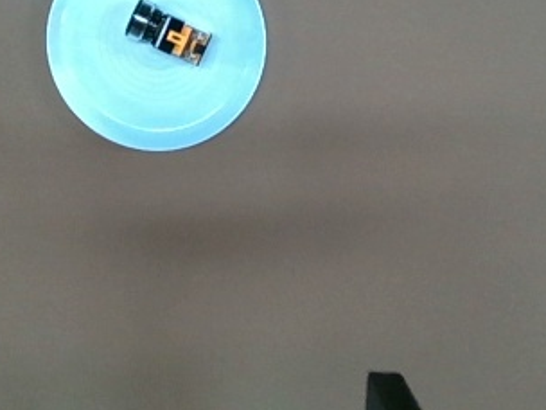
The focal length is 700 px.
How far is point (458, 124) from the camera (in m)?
0.627
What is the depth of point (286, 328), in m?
0.668
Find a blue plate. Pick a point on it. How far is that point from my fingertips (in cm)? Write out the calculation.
Where the fingertips would meet: at (168, 389), depth ~ 16.4 cm
Blue plate: at (135, 96), depth ~ 61.5 cm
Forward = object depth - fingertip depth = 61.5 - 16.4 = 45.1 cm
Right of the fingertips ~ -5.9 cm
Down from the fingertips ~ -9.5 cm
Total distance = sqrt(forward**2 + right**2 + down**2) = sqrt(45.1**2 + (-5.9)**2 + (-9.5)**2) = 46.5 cm
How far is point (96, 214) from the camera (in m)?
0.638
